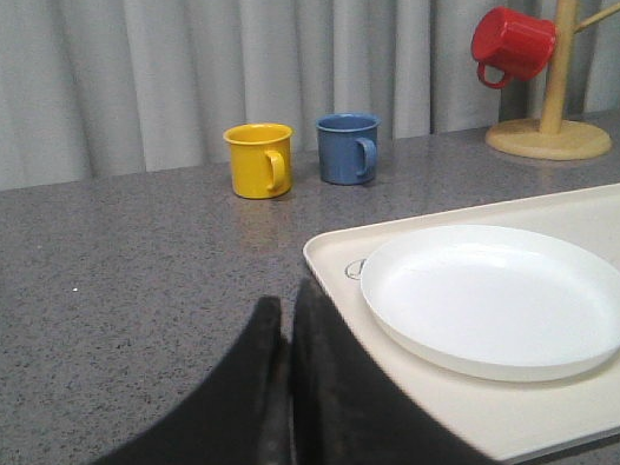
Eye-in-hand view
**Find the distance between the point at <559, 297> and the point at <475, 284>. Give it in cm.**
It comes to 5.8 cm.

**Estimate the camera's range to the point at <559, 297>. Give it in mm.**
Its depth is about 425 mm.

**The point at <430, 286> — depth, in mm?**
Estimated at 449 mm.

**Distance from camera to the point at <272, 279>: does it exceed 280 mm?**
yes

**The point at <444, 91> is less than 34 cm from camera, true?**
no

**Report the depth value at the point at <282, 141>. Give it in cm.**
I'd say 61.8 cm.

